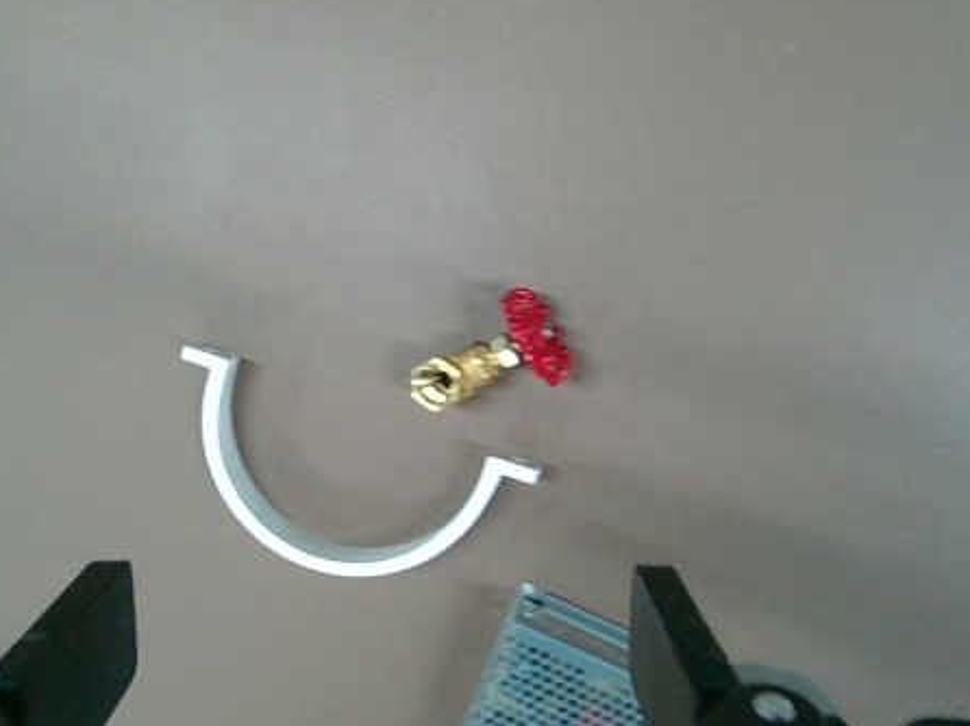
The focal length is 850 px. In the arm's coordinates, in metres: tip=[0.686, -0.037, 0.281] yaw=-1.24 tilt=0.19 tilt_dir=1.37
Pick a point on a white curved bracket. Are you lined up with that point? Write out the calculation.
White curved bracket: pixel (251, 509)
Where the gripper would land: (504, 411)
Offset right in the picture: about -0.135 m
Offset up in the picture: about -0.052 m
Picture right, in the arm's axes = (cos(yaw), sin(yaw)) = (cos(-1.24), sin(-1.24)) = (0.325, -0.946)
Picture up, in the arm's axes = (-sin(yaw), cos(yaw)) = (0.946, 0.325)
Move = offset right * picture right + offset up * picture up = -0.135 * (0.325, -0.946) + (-0.052) * (0.946, 0.325) = (-0.093, 0.111) m
Target = tip + move = (0.686, -0.037) + (-0.093, 0.111) = (0.593, 0.074) m
Length of the move = sqrt((-0.093)^2 + 0.111^2) = 0.145 m
Lined up (within 0.02 m)? 0.145 >= 0.02, so no
